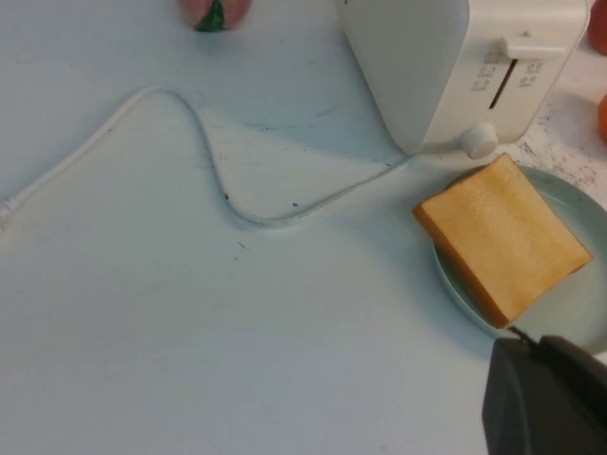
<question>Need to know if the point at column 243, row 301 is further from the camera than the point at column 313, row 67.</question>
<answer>no</answer>
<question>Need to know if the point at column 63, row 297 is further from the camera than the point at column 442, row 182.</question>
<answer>no</answer>
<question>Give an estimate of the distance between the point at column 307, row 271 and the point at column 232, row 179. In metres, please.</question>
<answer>0.107 meters</answer>
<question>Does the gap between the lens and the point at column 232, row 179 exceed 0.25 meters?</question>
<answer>yes</answer>
